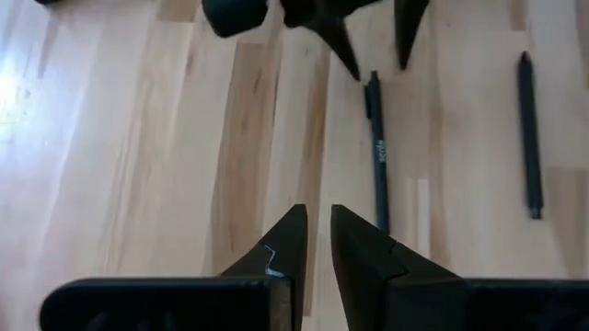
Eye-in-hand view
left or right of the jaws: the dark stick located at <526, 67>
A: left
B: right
B
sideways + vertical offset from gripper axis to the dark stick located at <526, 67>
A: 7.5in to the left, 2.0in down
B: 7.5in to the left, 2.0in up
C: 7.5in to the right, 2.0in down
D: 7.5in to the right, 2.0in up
D
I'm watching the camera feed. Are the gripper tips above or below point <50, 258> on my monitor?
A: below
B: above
B
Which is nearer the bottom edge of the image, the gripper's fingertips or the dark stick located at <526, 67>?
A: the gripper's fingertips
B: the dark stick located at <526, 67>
A
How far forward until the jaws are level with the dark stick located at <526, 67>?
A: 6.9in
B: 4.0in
A
